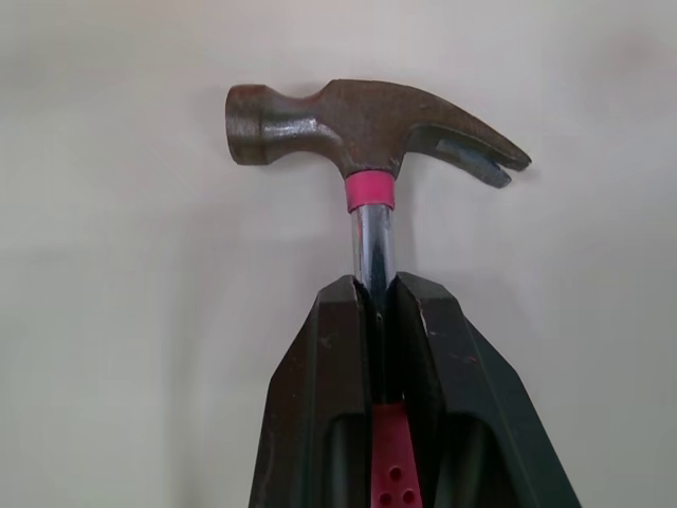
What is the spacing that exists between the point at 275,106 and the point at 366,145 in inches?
0.97

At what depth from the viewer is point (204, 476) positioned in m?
0.10

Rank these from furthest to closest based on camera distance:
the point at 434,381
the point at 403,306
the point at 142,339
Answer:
the point at 142,339
the point at 403,306
the point at 434,381

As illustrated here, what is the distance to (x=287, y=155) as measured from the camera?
0.380ft

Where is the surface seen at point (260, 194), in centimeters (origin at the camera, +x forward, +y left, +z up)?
(11.4, 2.1, 1.7)

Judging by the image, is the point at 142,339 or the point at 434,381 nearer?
the point at 434,381

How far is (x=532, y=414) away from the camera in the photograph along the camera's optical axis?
0.06 metres

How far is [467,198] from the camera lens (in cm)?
11.2

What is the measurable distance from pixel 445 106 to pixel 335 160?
0.03 metres

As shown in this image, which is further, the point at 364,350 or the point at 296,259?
the point at 296,259

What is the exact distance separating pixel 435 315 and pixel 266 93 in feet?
0.23

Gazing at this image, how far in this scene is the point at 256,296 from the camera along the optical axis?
0.11 m

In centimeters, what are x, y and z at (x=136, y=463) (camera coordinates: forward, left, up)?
(10.0, 4.9, -5.0)

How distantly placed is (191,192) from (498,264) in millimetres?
86

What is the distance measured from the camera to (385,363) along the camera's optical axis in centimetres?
8.7

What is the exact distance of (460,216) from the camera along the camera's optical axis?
0.11 m

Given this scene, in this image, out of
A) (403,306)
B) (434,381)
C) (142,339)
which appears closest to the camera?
(434,381)

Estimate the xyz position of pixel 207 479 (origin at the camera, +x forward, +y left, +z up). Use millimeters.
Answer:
(99, 31, -54)

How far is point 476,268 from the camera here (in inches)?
4.24

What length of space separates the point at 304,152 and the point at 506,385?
80mm

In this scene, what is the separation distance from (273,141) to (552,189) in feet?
0.25

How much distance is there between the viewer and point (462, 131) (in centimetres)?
10.4
